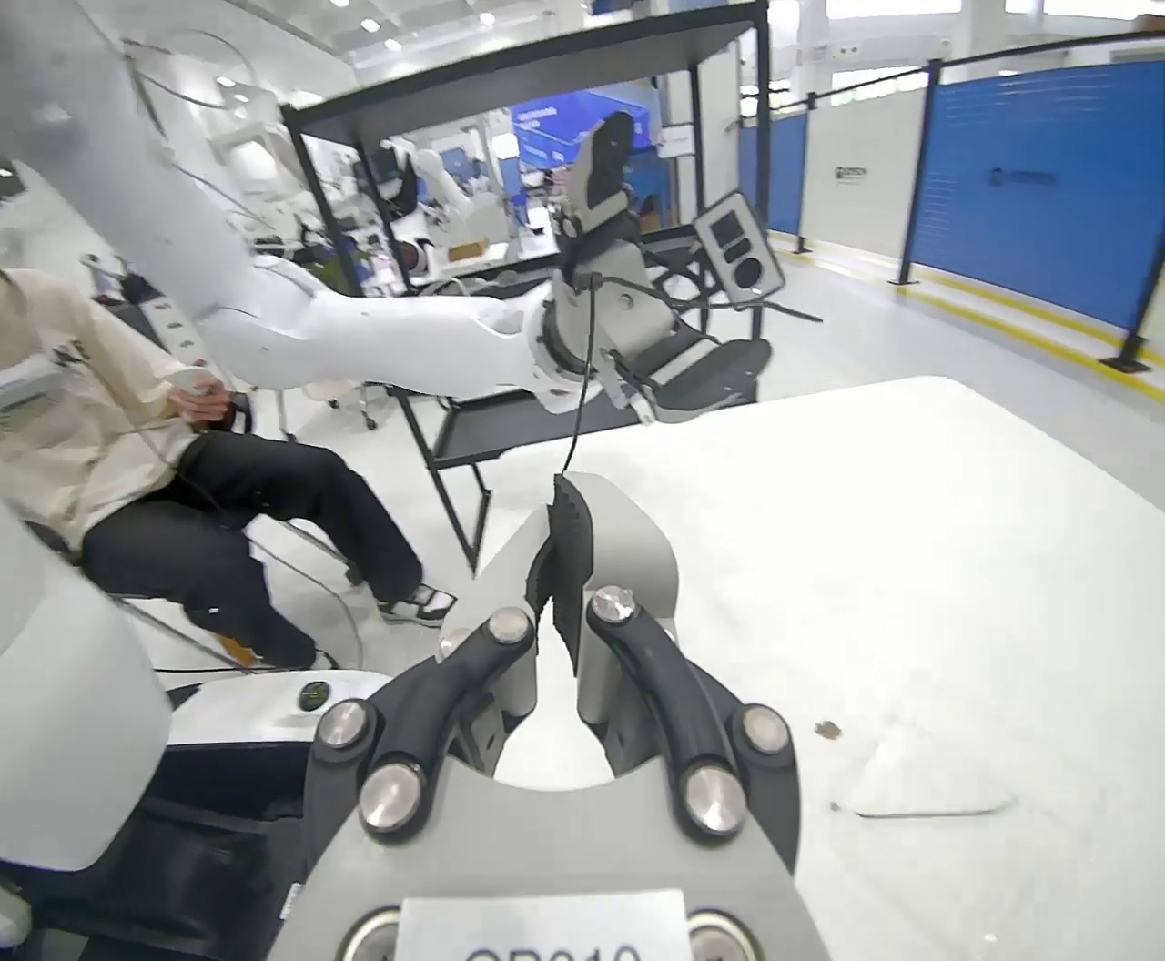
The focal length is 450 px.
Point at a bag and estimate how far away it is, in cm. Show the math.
Position in the image: (928, 781)
Endpoints: (926, 732), (927, 817)
Size in pixels = √((927 - 926)² + (817 - 732)²) = 85 px
Real size ≈ 4.3 cm
Distance = focal length × real size / size in pixels = 450 × 4.3 / 85 = 22.8 cm
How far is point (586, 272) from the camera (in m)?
0.242
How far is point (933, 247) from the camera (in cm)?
165.7
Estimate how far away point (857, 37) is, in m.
2.879
